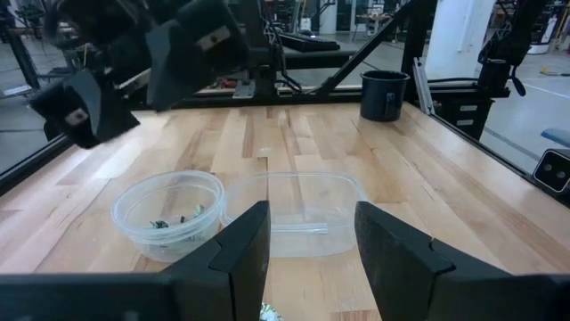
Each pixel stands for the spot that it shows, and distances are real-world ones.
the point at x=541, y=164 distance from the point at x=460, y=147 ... 14.0cm
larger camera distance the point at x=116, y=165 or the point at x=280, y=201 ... The point at x=116, y=165
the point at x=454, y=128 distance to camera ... 63.0cm
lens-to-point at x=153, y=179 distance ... 36.7cm
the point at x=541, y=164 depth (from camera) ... 42.4cm
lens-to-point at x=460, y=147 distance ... 55.3cm
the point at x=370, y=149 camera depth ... 55.5cm
